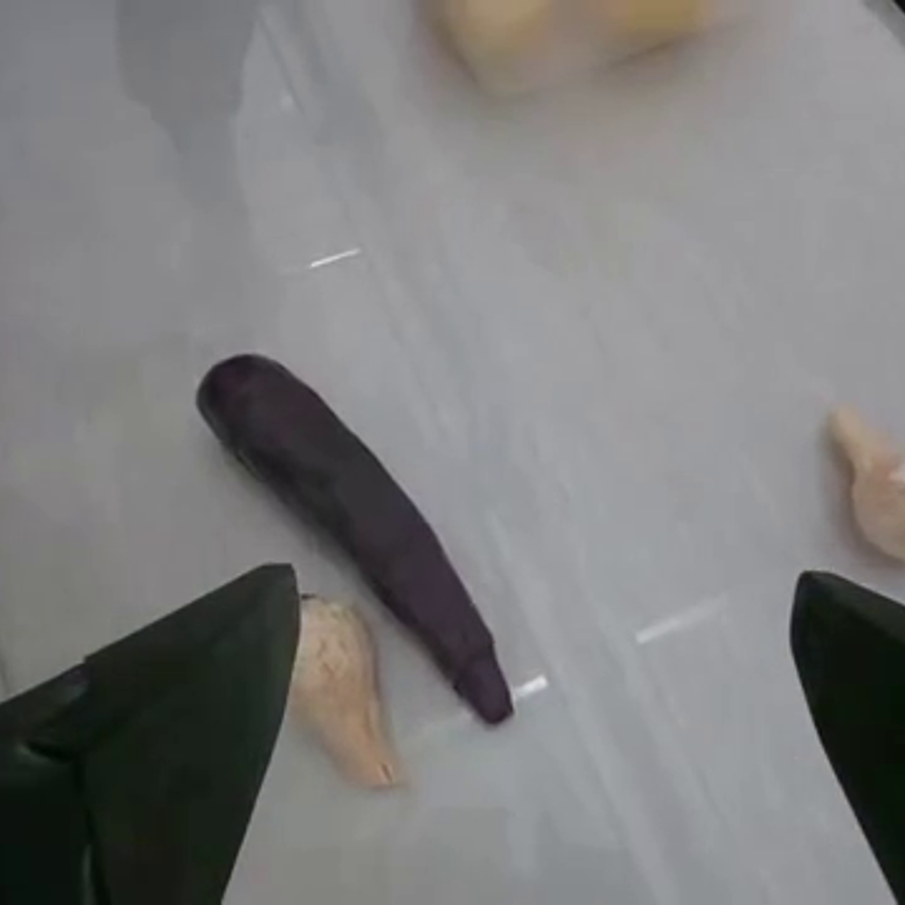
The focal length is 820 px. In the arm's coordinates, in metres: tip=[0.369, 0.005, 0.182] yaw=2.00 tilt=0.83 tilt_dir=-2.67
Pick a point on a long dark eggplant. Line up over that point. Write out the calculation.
Long dark eggplant: pixel (350, 531)
Where the gripper would land: (532, 763)
Gap right in the picture ~ -0.062 m
Gap up in the picture ~ 0.071 m
Picture right, in the arm's axes = (cos(yaw), sin(yaw)) = (cos(2.00), sin(2.00)) = (-0.416, 0.909)
Picture up, in the arm's axes = (-sin(yaw), cos(yaw)) = (-0.909, -0.416)
Move = gap right * picture right + gap up * picture up = -0.062 * (-0.416, 0.909) + 0.071 * (-0.909, -0.416) = (-0.039, -0.086) m
Goal = tip + move = (0.369, 0.005) + (-0.039, -0.086) = (0.330, -0.081) m
Distance to move = sqrt((-0.039)**2 + (-0.086)**2) = 0.094 m
Lined up before moving (within 0.02 m)? 0.094 >= 0.02, so no
